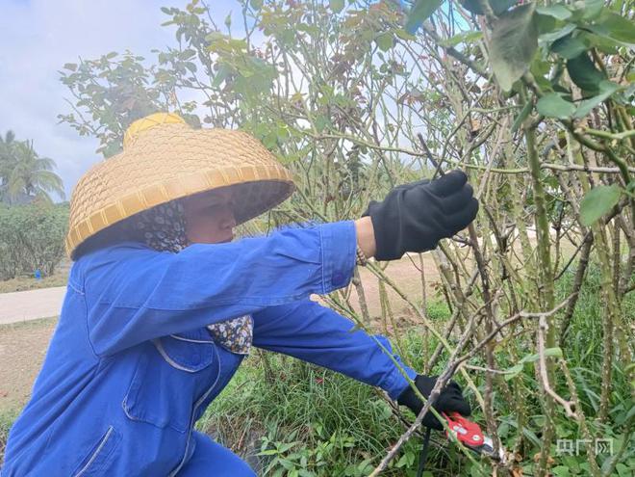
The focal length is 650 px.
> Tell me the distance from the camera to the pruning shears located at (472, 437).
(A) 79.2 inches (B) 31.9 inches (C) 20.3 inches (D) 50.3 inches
D
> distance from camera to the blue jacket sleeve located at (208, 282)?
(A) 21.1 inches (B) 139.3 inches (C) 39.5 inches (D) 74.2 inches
C
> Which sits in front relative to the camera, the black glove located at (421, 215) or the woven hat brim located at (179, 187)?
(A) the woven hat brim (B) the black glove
B
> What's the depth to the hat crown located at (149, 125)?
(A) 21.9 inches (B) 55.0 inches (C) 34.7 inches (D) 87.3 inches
B
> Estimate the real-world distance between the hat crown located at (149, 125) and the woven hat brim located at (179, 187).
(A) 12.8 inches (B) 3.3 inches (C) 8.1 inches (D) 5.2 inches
A
